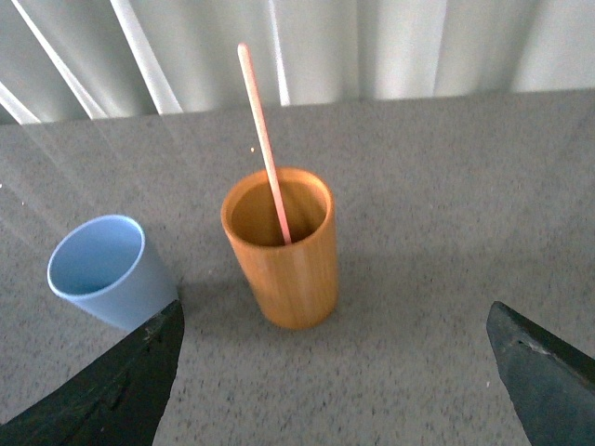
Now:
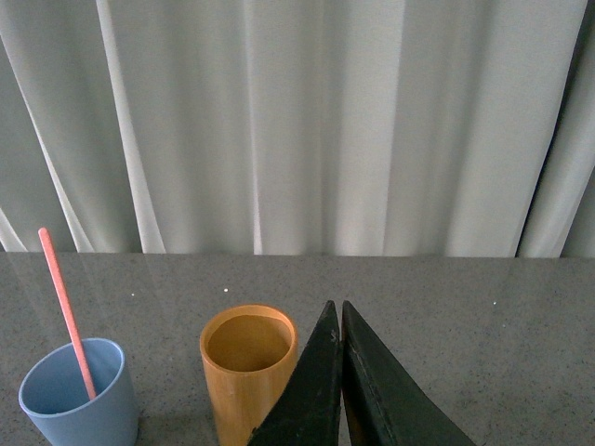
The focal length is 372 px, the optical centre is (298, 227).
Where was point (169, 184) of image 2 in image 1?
[169, 25]
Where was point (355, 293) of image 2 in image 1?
[399, 143]
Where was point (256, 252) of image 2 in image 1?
[282, 103]
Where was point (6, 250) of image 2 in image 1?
[20, 123]
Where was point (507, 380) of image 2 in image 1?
[576, 236]
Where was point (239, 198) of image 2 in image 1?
[256, 36]
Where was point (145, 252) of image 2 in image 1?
[161, 113]
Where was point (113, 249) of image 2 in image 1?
[127, 113]
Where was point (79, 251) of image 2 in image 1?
[92, 118]
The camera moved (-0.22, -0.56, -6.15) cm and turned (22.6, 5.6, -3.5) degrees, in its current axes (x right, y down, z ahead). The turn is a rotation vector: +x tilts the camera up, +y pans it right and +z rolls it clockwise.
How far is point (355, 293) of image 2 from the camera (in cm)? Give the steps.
Same point in image 1: (399, 143)
Lens distortion: small
Corrected for the turn = (399, 143) rotated by (-22.6, -5.6, 3.5) degrees = (360, 297)
Shift in x = 360 − 355 = 5 px, too small to triangulate
Estimated depth ≈ 55.3 cm
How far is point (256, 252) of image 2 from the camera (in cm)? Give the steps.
Same point in image 1: (282, 103)
Lens distortion: small
Corrected for the turn = (282, 103) rotated by (-22.6, -5.6, 3.5) degrees = (249, 252)
Shift in x = 249 − 256 = -7 px, too small to triangulate
Estimated depth ≈ 65.4 cm
